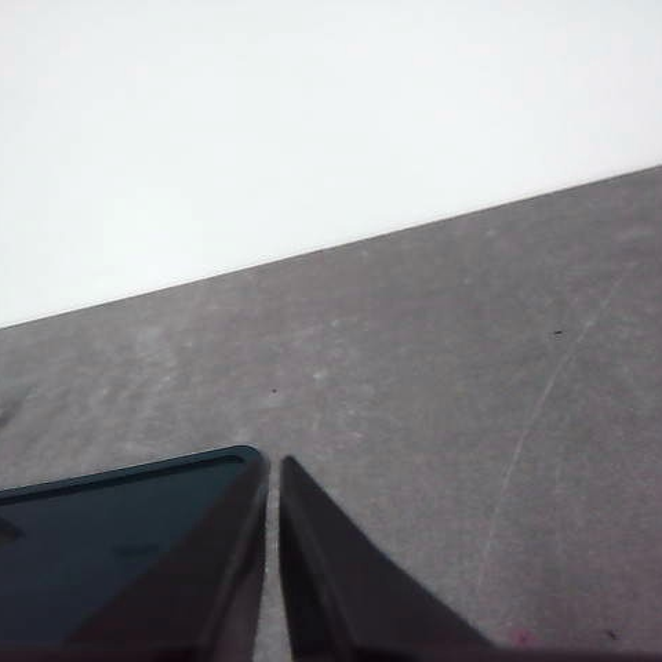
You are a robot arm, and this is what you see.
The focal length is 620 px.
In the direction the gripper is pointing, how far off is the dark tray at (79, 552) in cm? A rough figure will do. 22
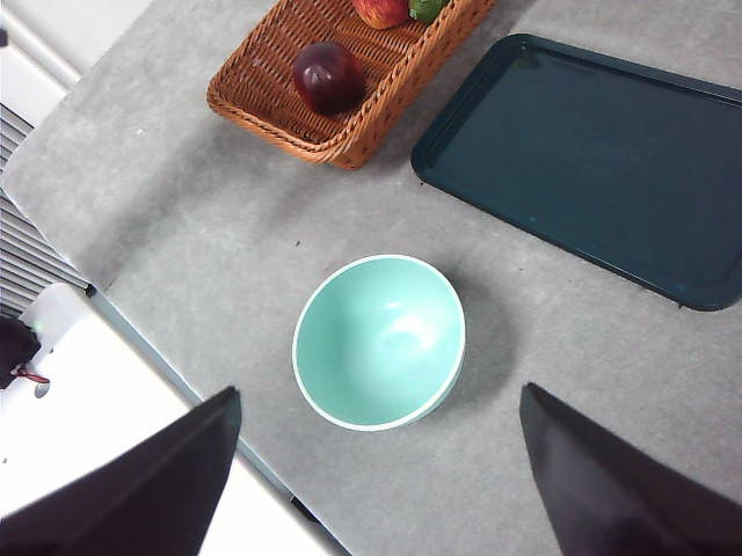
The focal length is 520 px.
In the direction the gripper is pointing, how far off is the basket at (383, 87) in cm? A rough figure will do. 34
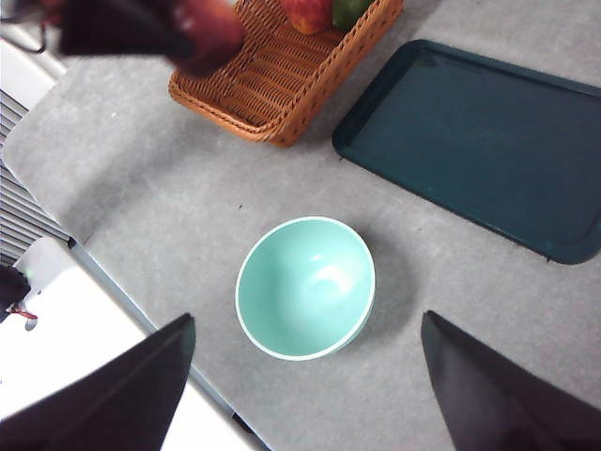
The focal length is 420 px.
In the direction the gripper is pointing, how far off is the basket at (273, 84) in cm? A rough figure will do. 44
